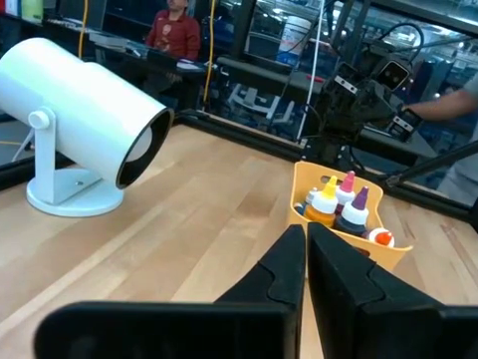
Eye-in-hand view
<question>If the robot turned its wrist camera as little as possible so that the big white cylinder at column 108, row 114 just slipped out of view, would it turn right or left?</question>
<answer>Right.</answer>
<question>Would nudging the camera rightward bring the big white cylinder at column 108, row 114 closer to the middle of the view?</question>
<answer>No.</answer>
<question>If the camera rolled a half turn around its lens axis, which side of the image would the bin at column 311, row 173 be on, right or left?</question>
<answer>Left.</answer>
